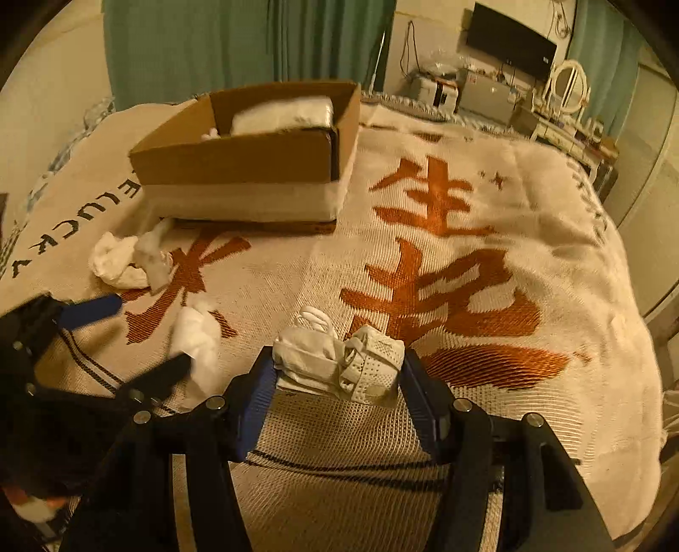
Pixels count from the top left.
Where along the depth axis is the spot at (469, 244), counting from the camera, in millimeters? The distance between the lens and the spot at (469, 244) is 241 millimeters.
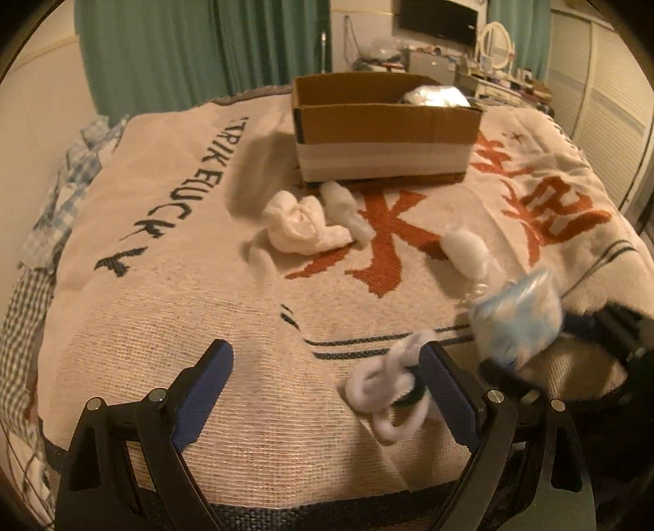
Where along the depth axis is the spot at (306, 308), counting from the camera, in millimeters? The distance between the lens and the spot at (306, 308) is 196 millimeters.
